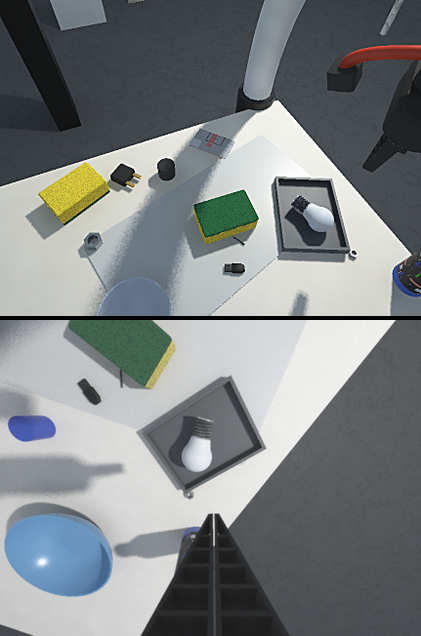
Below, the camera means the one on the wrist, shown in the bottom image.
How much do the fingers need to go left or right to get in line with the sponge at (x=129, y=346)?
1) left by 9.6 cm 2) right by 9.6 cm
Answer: 1) left by 9.6 cm
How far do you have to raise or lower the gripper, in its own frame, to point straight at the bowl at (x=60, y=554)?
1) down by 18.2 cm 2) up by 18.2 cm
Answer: 1) down by 18.2 cm
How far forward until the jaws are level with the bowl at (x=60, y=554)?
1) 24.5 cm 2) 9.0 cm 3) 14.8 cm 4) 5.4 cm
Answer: 3) 14.8 cm
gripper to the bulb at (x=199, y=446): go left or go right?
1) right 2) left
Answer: 2) left
